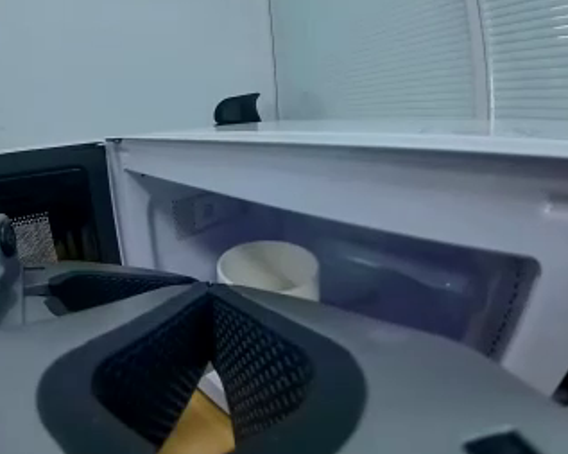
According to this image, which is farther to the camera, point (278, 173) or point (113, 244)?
point (113, 244)

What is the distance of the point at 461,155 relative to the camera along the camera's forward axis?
0.267 ft

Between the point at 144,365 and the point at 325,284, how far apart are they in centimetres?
34.9

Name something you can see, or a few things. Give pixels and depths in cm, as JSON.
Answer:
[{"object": "cup", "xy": [267, 268], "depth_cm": 24.9}]

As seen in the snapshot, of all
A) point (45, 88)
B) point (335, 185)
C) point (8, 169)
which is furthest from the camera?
point (45, 88)

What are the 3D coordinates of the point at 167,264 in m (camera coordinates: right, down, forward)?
(-0.139, 0.051, 0.316)

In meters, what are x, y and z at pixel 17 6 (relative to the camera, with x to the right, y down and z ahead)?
(-1.560, -1.275, 0.744)

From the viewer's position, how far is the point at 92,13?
40.14 inches

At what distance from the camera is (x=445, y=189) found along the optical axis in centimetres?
8.9

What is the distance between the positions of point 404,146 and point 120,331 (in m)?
0.10

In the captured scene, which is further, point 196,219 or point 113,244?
point 196,219

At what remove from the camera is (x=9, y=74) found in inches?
35.02

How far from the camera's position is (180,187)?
309mm

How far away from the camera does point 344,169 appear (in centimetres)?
10.5

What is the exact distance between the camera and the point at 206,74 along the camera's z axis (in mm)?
1508

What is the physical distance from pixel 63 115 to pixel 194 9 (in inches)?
43.87

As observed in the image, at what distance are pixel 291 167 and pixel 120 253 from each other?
23.0 centimetres

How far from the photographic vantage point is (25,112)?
1.03 m
